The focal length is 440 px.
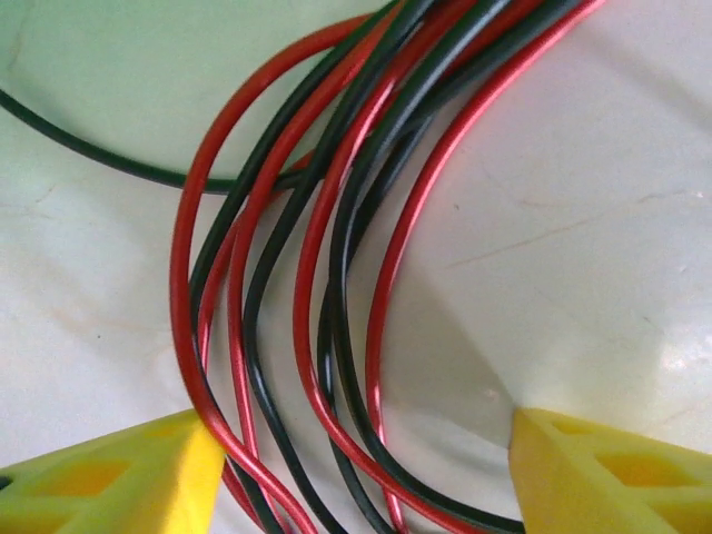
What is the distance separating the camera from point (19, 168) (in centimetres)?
10.9

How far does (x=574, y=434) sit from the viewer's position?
0.076 metres

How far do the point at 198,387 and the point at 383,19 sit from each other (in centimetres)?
7.4

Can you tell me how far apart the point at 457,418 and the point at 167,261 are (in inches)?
2.99

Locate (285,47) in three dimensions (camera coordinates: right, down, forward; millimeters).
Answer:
(-13, -40, 80)

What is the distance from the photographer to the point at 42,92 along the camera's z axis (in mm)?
99

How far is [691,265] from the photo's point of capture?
0.237 feet

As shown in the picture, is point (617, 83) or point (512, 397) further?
point (512, 397)

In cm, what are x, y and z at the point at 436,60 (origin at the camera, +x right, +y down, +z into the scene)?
(1.2, -3.2, 6.7)

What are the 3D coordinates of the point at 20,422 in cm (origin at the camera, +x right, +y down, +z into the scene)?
(-11.3, 5.2, 14.5)

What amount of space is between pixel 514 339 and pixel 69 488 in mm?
80

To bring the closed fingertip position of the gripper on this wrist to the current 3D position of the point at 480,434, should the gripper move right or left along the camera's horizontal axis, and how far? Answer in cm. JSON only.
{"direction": "right", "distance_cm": 2.5}

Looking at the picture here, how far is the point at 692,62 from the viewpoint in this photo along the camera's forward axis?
0.064m

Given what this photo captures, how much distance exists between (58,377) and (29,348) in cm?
1.2

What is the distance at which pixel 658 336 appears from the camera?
7.7 centimetres

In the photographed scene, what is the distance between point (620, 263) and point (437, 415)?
48 mm

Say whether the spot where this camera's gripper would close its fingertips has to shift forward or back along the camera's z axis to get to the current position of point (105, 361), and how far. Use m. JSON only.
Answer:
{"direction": "forward", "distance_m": 0.029}

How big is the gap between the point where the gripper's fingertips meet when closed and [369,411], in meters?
0.005

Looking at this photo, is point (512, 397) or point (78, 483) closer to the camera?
point (78, 483)

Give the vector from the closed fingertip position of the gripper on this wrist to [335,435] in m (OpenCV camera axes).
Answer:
(-0.006, 0.002, 0.002)

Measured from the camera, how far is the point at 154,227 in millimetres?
102

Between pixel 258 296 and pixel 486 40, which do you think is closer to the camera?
pixel 486 40

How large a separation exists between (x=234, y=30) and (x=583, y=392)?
0.096 metres

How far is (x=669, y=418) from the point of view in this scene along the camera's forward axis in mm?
82

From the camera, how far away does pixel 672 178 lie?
0.069 m
